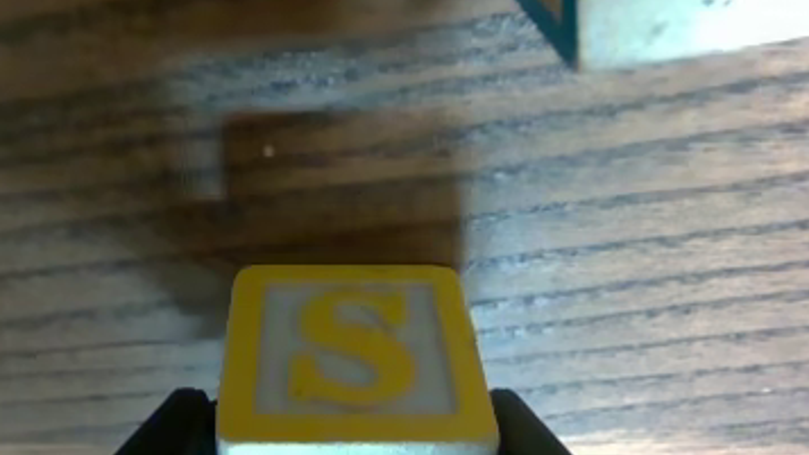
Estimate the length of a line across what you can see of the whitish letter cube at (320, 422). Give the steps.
Actual span ≈ 2.9 cm
Edges: (218, 422), (495, 422)
Apparent span = 495 − 218 = 277 px
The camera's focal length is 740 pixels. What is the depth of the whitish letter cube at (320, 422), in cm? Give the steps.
Distance from the camera = focal length × actual span / apparent span = 740 × 2.9 / 277 = 7.7 cm
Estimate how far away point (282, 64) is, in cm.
8.6
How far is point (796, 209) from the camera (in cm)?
9.8
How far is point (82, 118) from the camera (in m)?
0.089
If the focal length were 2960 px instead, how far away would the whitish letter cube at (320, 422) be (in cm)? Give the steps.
Distance from the camera = focal length × actual span / apparent span = 2960 × 2.9 / 277 = 31.0 cm
